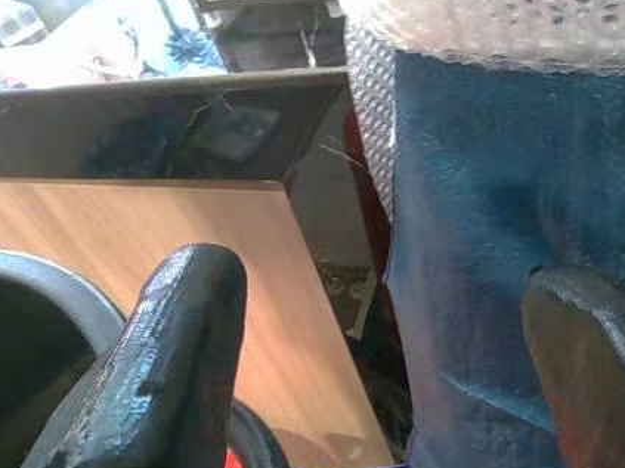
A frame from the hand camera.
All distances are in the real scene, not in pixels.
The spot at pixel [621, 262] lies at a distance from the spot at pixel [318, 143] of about 23.1 centimetres.
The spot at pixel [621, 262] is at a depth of 23.7 centimetres.
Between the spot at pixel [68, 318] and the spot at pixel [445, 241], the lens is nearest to the spot at pixel [68, 318].
